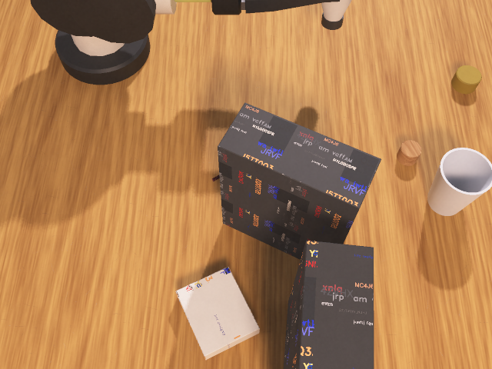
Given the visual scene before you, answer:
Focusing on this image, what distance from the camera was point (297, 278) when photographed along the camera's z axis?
543 mm

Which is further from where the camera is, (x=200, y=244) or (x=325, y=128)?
(x=325, y=128)

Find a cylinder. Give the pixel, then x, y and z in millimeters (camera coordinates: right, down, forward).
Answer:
(409,153), at (227, -43, 744)

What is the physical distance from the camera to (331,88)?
0.826 metres

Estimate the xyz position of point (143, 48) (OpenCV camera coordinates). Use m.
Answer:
(-0.157, -0.208, 0.818)

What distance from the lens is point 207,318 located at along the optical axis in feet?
2.075

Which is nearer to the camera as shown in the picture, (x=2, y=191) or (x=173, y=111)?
(x=2, y=191)

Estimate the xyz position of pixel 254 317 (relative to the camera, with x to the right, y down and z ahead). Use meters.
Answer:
(0.010, 0.158, 0.634)

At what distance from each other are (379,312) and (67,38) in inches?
23.84

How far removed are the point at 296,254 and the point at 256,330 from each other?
0.113 meters

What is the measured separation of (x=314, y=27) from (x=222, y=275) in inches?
18.06

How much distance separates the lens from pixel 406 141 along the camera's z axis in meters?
0.753

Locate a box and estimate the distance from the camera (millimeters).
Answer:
[217, 312], 636 millimeters

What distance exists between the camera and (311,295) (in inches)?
18.22

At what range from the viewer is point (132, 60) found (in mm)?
807

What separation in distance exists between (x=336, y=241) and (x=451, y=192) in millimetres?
174

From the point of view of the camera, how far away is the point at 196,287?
65.0 cm

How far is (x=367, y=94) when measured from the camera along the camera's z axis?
82.2 centimetres

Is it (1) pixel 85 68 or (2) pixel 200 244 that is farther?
(1) pixel 85 68
